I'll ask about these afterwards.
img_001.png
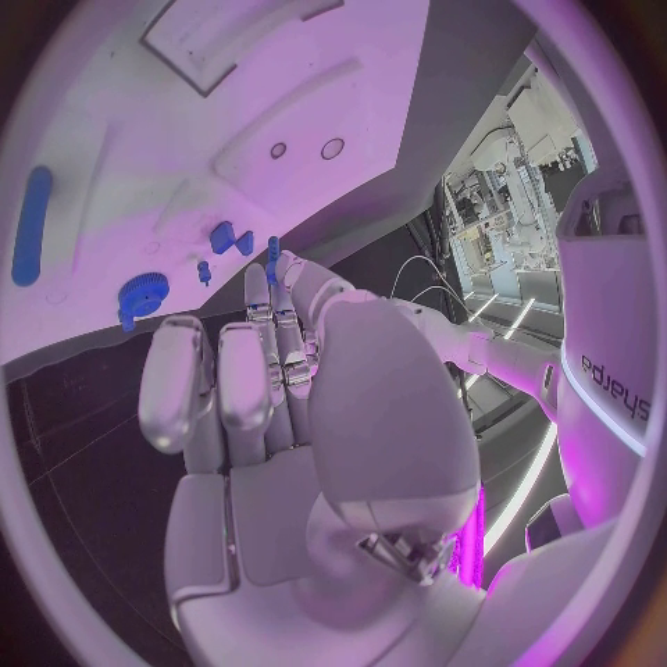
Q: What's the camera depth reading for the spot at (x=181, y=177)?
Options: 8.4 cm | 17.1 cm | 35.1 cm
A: 8.4 cm
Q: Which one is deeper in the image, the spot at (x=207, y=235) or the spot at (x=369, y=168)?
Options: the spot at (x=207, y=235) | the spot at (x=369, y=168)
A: the spot at (x=369, y=168)
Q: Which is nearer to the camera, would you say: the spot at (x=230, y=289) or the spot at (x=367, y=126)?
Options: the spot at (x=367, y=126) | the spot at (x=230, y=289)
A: the spot at (x=367, y=126)
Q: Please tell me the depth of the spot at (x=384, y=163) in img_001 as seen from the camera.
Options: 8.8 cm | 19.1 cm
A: 19.1 cm
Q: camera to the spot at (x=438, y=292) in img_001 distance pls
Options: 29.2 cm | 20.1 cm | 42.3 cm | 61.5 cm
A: 61.5 cm
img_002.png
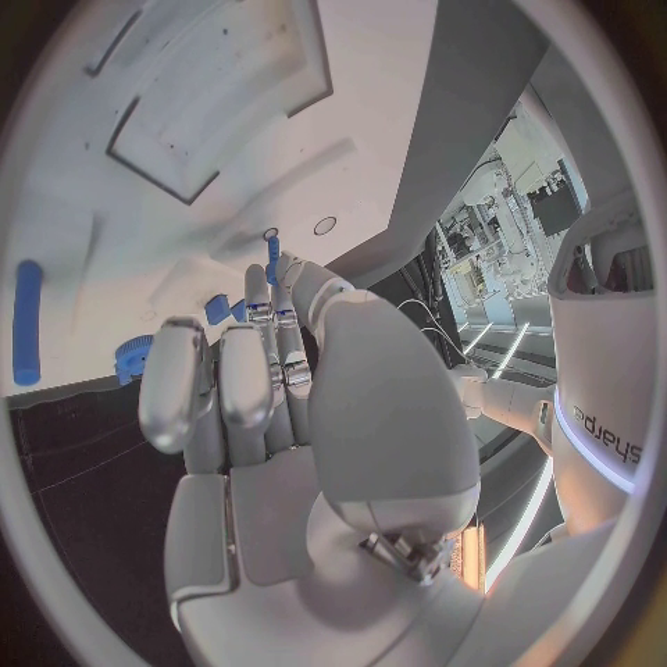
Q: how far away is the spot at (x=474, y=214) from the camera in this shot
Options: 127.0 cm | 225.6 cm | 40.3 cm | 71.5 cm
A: 225.6 cm
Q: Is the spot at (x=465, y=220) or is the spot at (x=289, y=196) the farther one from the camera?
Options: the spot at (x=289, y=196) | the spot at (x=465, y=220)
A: the spot at (x=465, y=220)
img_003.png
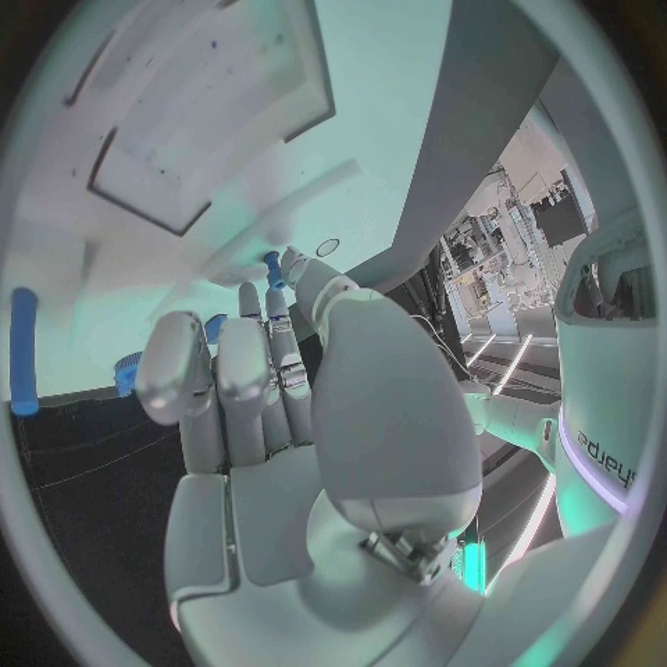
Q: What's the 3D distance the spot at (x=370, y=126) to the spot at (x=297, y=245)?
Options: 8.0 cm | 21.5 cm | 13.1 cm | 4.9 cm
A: 8.0 cm
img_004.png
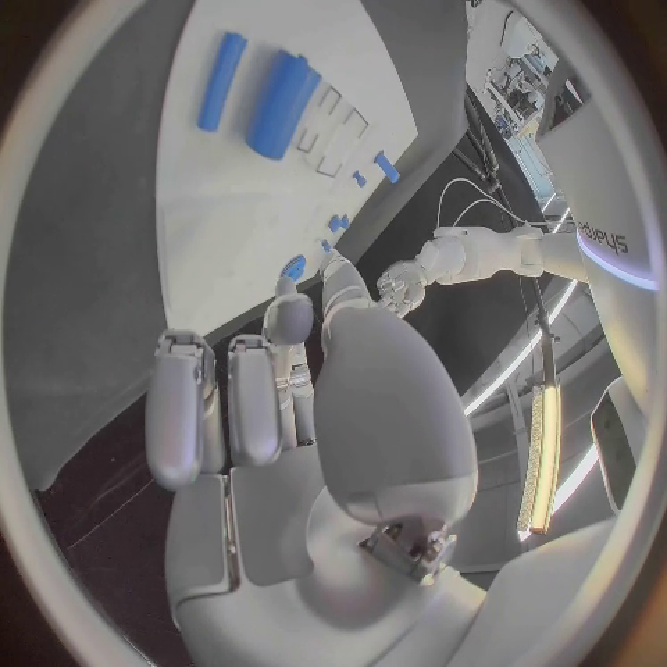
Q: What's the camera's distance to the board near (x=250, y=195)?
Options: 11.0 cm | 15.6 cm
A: 15.6 cm
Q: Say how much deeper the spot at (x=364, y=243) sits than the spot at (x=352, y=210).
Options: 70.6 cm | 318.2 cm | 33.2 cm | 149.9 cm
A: 33.2 cm
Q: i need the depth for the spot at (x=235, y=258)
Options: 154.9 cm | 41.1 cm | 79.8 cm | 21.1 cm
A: 21.1 cm
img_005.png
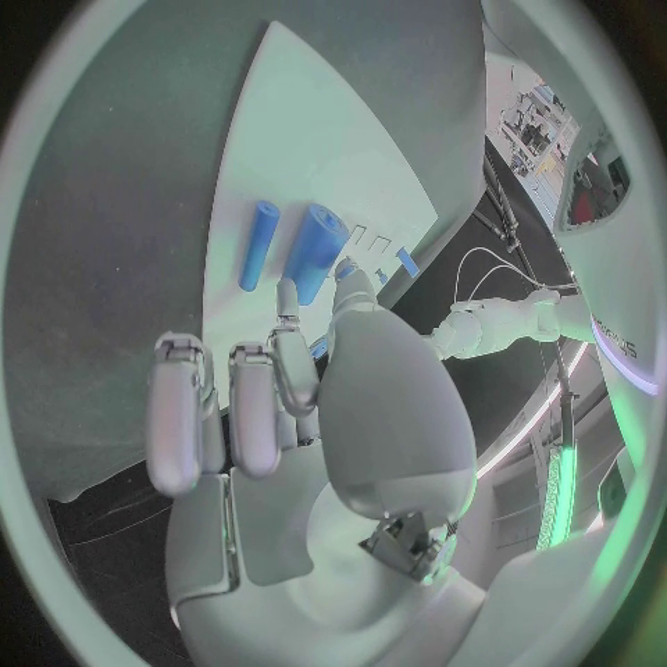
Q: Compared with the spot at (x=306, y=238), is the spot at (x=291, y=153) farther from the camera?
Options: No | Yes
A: No
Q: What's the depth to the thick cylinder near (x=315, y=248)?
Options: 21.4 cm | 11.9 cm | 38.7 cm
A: 11.9 cm
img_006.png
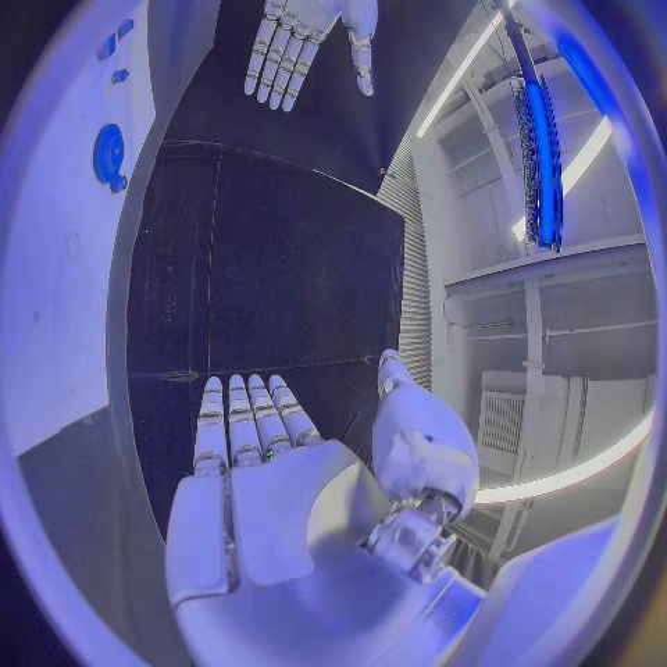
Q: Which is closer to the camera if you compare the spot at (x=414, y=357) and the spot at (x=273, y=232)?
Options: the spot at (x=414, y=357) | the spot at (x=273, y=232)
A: the spot at (x=273, y=232)
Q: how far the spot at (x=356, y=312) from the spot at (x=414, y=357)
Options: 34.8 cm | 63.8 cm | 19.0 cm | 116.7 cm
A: 63.8 cm
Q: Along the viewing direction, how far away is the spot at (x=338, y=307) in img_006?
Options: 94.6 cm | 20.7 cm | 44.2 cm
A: 94.6 cm
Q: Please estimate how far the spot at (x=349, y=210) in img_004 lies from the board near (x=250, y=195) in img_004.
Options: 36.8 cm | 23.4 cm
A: 23.4 cm
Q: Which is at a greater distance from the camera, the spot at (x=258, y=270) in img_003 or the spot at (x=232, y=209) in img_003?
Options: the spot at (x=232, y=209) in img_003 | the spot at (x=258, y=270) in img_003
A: the spot at (x=258, y=270) in img_003
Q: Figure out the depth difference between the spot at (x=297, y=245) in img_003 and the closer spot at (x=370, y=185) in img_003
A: 2.0 cm
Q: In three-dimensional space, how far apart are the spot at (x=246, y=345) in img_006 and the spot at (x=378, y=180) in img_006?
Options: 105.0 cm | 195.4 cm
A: 105.0 cm
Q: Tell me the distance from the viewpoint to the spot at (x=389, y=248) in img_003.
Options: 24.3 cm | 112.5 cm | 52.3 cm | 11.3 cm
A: 24.3 cm
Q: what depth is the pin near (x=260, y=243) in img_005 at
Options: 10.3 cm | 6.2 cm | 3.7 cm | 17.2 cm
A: 10.3 cm
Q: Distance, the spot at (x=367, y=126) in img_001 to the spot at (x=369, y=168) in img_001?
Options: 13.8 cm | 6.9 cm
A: 6.9 cm
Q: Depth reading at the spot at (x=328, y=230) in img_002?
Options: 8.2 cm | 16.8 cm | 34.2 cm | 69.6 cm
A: 16.8 cm
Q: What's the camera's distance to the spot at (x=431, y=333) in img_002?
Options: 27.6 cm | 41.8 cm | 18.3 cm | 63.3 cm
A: 63.3 cm
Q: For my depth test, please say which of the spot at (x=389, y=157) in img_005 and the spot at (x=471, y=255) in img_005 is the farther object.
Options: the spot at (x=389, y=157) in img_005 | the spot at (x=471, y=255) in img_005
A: the spot at (x=471, y=255) in img_005
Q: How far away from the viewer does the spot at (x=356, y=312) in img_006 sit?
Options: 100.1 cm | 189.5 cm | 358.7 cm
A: 100.1 cm
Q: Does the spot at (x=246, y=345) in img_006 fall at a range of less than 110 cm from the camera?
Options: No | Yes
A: Yes
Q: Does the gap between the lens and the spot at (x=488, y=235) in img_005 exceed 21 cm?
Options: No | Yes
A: Yes
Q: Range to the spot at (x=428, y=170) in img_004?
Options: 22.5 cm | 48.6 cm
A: 48.6 cm
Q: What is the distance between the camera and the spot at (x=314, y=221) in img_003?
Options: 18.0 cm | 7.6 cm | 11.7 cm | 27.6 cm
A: 11.7 cm
